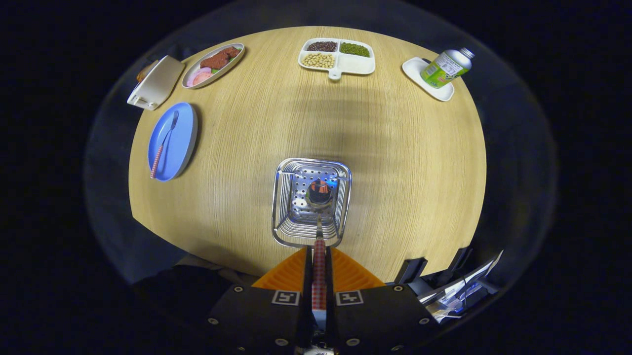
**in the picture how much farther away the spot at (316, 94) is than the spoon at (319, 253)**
Approx. 11.7cm

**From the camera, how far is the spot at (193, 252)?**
Approx. 28.5cm

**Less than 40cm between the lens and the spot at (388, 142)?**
Yes

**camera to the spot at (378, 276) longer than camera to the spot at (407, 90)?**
Yes

